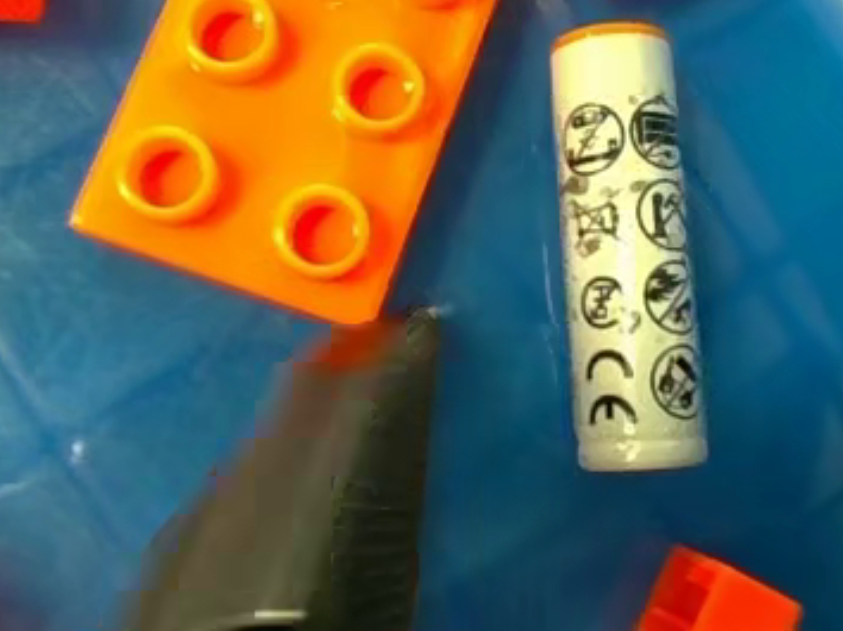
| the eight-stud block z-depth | 0.093 m |
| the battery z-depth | 0.103 m |
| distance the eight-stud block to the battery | 0.041 m |
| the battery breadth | 0.013 m |
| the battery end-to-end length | 0.049 m |
